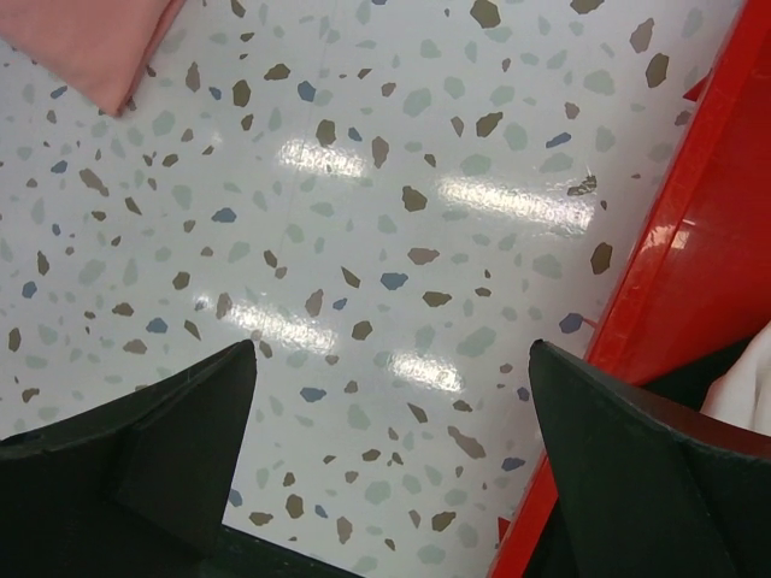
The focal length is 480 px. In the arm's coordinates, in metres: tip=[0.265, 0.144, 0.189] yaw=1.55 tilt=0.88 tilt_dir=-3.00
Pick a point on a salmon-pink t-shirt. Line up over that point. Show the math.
Salmon-pink t-shirt: at (98, 41)
Where the gripper would land: (443, 318)
Gap right in the picture ≈ -0.259 m
Gap up in the picture ≈ 0.206 m
Picture right, in the arm's axes = (cos(yaw), sin(yaw)) = (cos(1.55), sin(1.55)) = (0.021, 1.000)
Picture up, in the arm's axes = (-sin(yaw), cos(yaw)) = (-1.000, 0.021)
Move = gap right × picture right + gap up × picture up = -0.259 × (0.021, 1.000) + 0.206 × (-1.000, 0.021) = (-0.211, -0.255) m
Target = tip + move = (0.265, 0.144) + (-0.211, -0.255) = (0.054, -0.111) m
Distance to move = √((-0.211)² + (-0.255)²) = 0.331 m
Lined up before the move (within 0.02 m)? 0.331 ≥ 0.02, so no
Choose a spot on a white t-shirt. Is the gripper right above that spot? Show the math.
White t-shirt: at (753, 385)
Where the gripper would land: (443, 318)
Gap right in the picture ≈ 0.169 m
Gap up in the picture ≈ -0.030 m
Picture right, in the arm's axes = (cos(yaw), sin(yaw)) = (cos(1.55), sin(1.55)) = (0.021, 1.000)
Picture up, in the arm's axes = (-sin(yaw), cos(yaw)) = (-1.000, 0.021)
Move = gap right × picture right + gap up × picture up = 0.169 × (0.021, 1.000) + (-0.030) × (-1.000, 0.021) = (0.034, 0.168) m
Target = tip + move = (0.265, 0.144) + (0.034, 0.168) = (0.299, 0.312) m
Distance to move = √(0.034² + 0.168²) = 0.171 m
Lined up (within 0.02 m)? 0.171 ≥ 0.02, so no
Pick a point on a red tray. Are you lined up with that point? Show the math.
Red tray: at (675, 266)
Where the gripper would land: (443, 318)
Gap right in the picture ≈ 0.143 m
Gap up in the picture ≈ 0.035 m
Picture right, in the arm's axes = (cos(yaw), sin(yaw)) = (cos(1.55), sin(1.55)) = (0.021, 1.000)
Picture up, in the arm's axes = (-sin(yaw), cos(yaw)) = (-1.000, 0.021)
Move = gap right × picture right + gap up × picture up = 0.143 × (0.021, 1.000) + 0.035 × (-1.000, 0.021) = (-0.032, 0.144) m
Target = tip + move = (0.265, 0.144) + (-0.032, 0.144) = (0.233, 0.288) m
Distance to move = √((-0.032)² + 0.144²) = 0.148 m
Lined up (within 0.02 m)? 0.148 ≥ 0.02, so no
